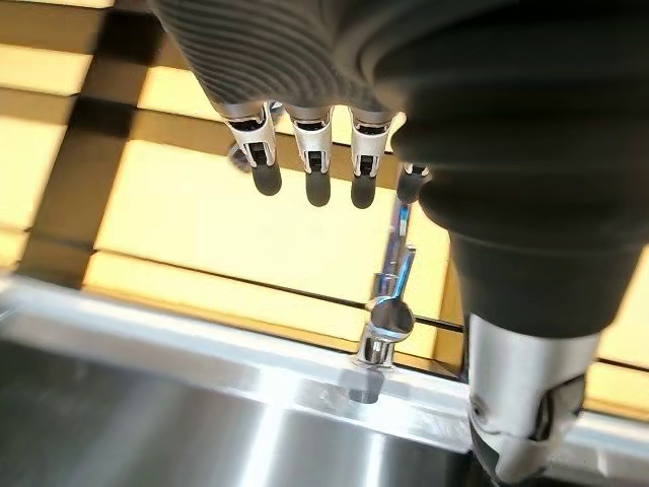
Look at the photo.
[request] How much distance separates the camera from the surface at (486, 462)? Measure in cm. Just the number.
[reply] 8.7
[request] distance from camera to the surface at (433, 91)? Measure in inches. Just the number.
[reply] 2.1
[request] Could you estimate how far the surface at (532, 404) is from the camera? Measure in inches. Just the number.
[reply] 2.8
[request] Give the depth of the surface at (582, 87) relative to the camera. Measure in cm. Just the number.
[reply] 4.5
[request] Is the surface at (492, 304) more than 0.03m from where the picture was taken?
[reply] yes
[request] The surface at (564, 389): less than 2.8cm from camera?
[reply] no
